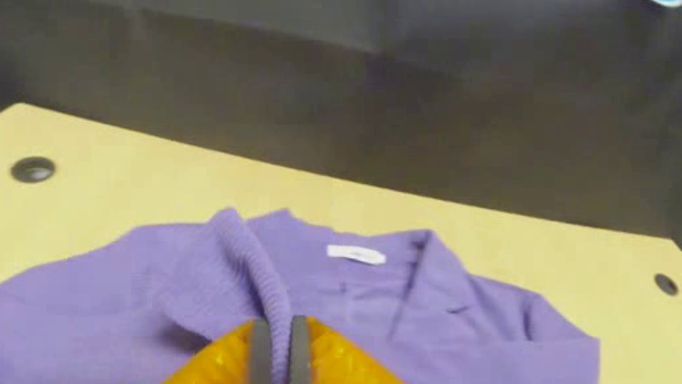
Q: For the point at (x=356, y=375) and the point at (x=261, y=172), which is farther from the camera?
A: The point at (x=261, y=172)
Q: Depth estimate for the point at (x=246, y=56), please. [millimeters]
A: 478 millimeters
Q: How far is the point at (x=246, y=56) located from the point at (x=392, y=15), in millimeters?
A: 184 millimeters
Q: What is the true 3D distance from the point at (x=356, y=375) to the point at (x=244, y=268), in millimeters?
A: 75 millimeters
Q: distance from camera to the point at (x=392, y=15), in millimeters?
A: 442 millimeters
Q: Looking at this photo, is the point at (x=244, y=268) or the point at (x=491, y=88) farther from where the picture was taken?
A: The point at (x=491, y=88)
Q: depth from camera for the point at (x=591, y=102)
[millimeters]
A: 483 millimeters
